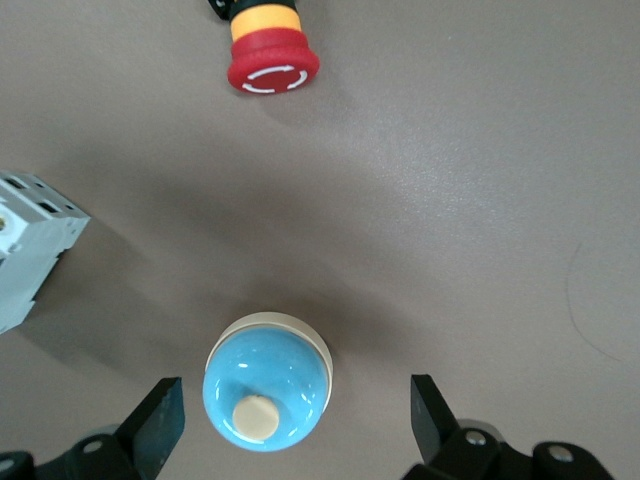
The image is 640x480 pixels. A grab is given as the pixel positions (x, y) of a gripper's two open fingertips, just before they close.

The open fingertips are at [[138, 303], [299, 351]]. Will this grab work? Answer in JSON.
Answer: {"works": false, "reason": "finger_hits_object"}

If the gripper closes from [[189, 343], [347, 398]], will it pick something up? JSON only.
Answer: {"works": true}

